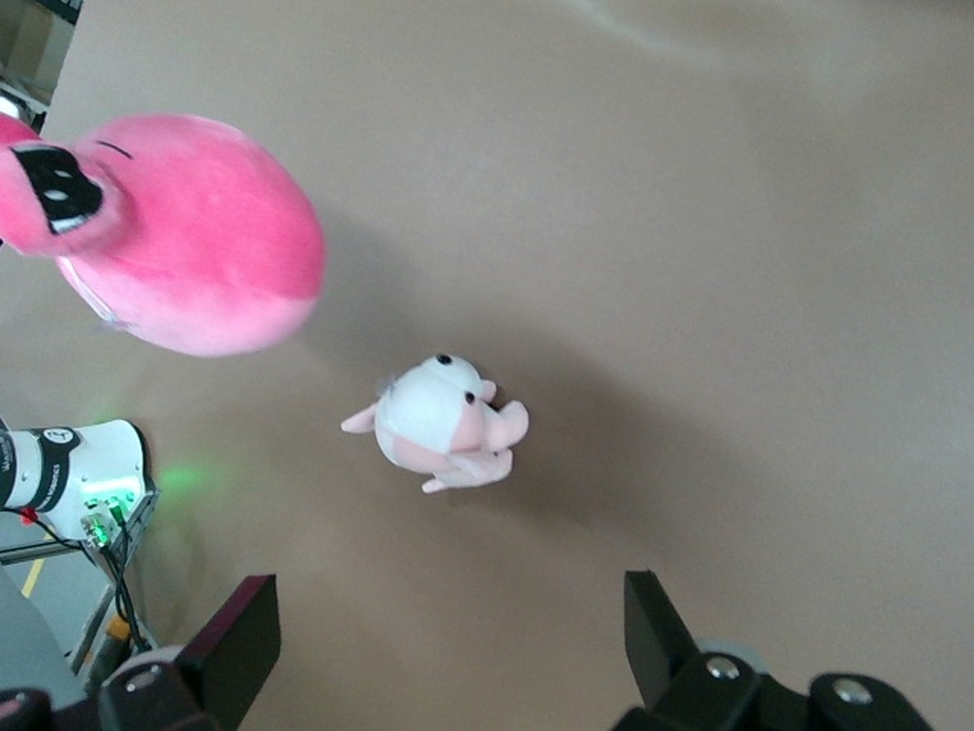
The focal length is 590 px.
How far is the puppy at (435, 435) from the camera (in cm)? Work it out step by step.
Real size ≈ 10.9 cm
Endpoints: (409, 470), (480, 377)
Size in the image = sqrt((480 - 409)^2 + (470 - 377)^2) = 117 px
Distance from the camera = focal length * real size / size in the image = 590 * 10.9 / 117 = 55.0 cm
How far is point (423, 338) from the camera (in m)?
0.718
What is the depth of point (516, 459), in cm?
65.2
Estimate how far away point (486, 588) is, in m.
0.659
